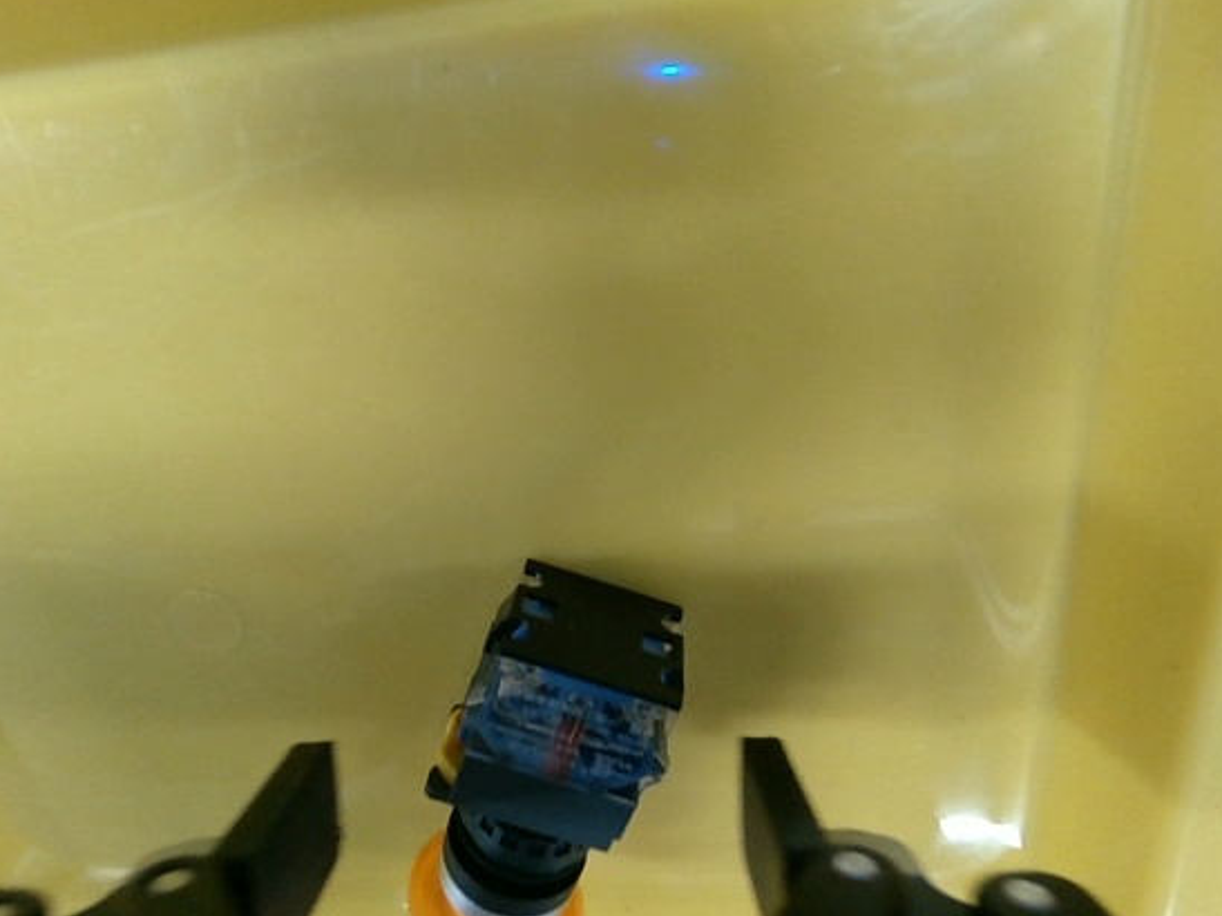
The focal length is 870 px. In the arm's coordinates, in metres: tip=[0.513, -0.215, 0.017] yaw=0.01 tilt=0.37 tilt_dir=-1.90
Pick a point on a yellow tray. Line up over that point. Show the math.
Yellow tray: pixel (805, 278)
Where the gripper would land: (538, 769)
Error right in the picture ≈ 0.043 m
Error up in the picture ≈ 0.091 m
Picture right, in the arm's axes = (cos(yaw), sin(yaw)) = (cos(0.01), sin(0.01)) = (1.000, 0.010)
Picture up, in the arm's axes = (-sin(yaw), cos(yaw)) = (-0.010, 1.000)
Move = error right × picture right + error up × picture up = 0.043 × (1.000, 0.010) + 0.091 × (-0.010, 1.000) = (0.042, 0.091) m
New position = tip + move = (0.513, -0.215) + (0.042, 0.091) = (0.555, -0.124) m
Distance to move = √(0.042² + 0.091²) = 0.100 m
Lined up to begin with (within 0.02 m)? 0.100 ≥ 0.02, so no
